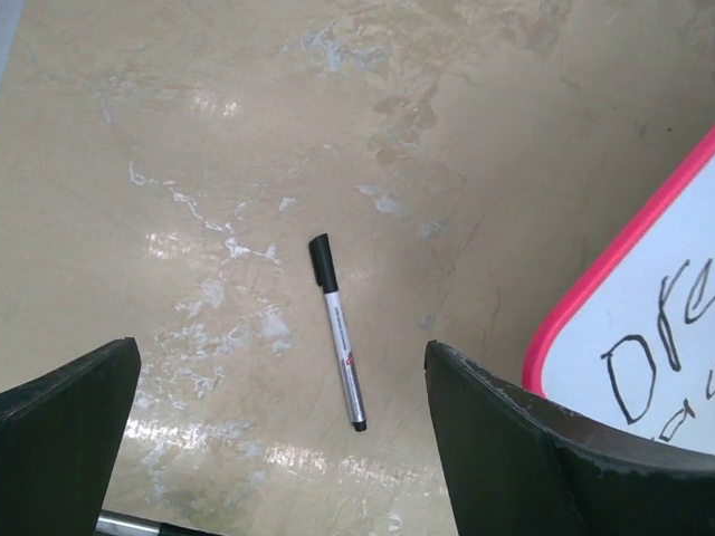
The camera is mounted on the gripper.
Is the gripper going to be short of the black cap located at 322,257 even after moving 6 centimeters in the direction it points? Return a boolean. true
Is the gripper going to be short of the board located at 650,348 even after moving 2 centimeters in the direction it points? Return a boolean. true
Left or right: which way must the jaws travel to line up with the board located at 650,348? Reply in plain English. That's right.
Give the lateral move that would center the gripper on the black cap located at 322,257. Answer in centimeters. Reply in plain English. My estimate is 2.1 centimeters right.
